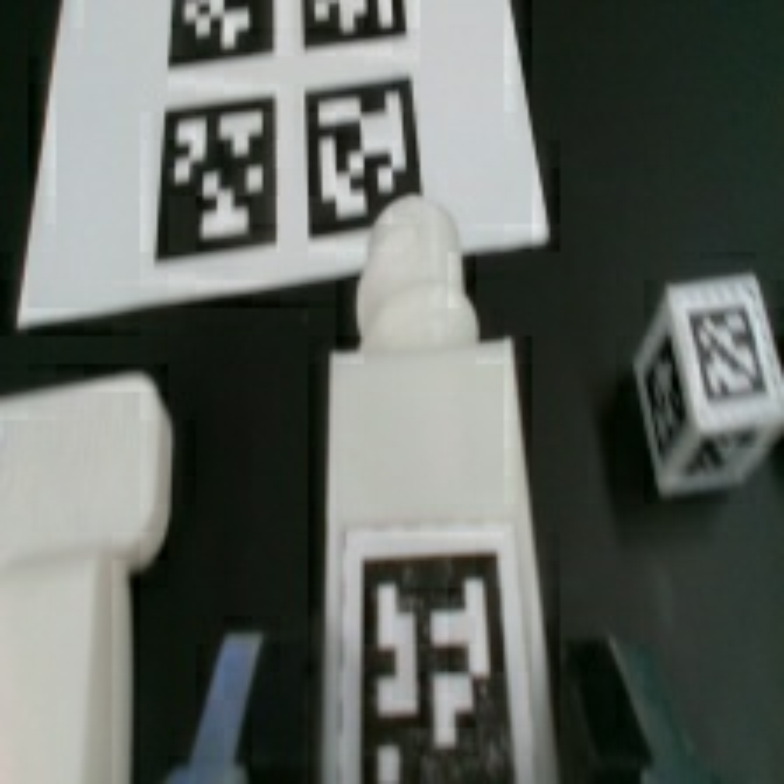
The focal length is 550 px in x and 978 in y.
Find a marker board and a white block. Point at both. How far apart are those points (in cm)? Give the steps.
Marker board: pixel (281, 141), depth ≈ 23.7 cm
White block: pixel (78, 561), depth ≈ 17.1 cm
Difference across the image ≈ 10.2 cm
Depth difference = 23.7 − 17.1 = 6.6 cm
Distance = √(difference across the image² + depth difference²) = √(10.2² + 6.6²) = 12.1 cm
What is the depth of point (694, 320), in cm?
18.0
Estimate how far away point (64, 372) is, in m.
0.21
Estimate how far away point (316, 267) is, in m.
0.22
